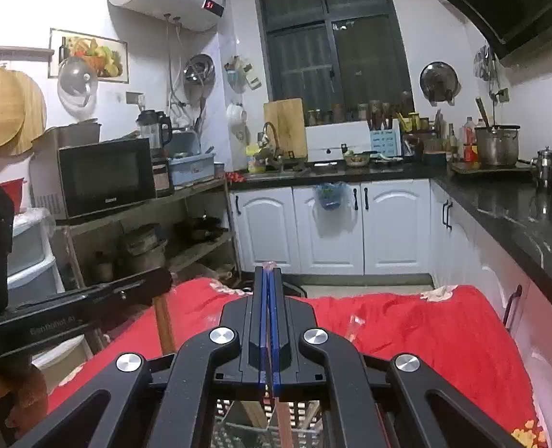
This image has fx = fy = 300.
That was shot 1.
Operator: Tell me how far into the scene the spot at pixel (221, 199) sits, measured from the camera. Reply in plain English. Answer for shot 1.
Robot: 6.4 ft or so.
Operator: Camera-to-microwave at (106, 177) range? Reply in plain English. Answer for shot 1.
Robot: Roughly 3.2 ft.
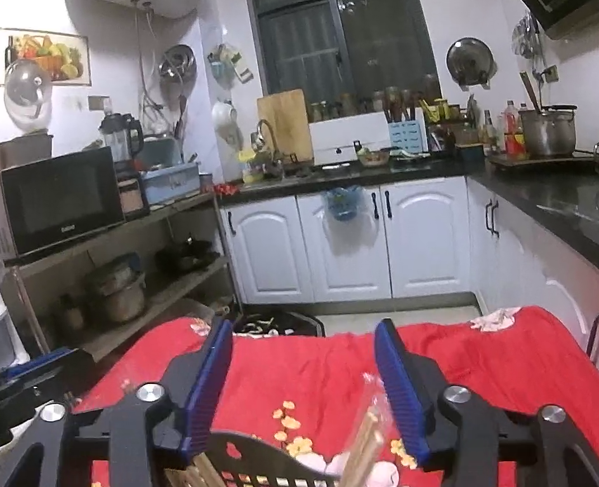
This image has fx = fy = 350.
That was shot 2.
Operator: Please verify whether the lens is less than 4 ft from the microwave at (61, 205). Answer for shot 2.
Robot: yes
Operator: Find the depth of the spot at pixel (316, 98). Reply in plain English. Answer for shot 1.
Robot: 7.4 ft.
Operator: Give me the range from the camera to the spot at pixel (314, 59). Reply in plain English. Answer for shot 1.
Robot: I'd estimate 7.2 ft.
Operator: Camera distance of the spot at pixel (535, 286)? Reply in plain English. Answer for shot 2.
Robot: Roughly 2.2 ft.
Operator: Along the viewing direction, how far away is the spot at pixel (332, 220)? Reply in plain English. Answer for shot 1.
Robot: The camera is 5.8 ft from the spot at pixel (332, 220).
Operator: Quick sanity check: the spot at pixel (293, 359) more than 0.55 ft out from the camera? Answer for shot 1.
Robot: no
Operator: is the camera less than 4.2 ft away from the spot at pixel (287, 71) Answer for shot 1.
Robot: no
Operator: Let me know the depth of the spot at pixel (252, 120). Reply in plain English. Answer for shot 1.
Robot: The spot at pixel (252, 120) sits about 7.6 ft away.
